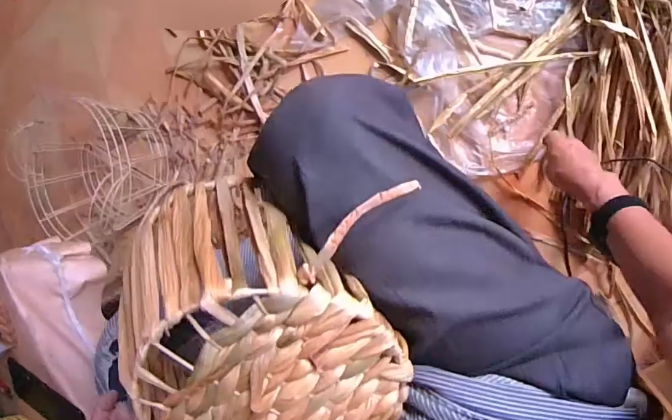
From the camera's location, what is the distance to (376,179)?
328mm

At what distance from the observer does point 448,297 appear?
328 mm

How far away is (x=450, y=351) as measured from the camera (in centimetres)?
33.8

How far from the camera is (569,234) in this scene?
2.306 ft

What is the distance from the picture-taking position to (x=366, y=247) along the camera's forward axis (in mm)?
345

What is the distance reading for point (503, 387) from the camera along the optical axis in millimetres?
331

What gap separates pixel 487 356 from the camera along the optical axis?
0.334 m

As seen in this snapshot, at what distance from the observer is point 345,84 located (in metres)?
0.356

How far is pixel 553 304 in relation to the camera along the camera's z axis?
0.335m
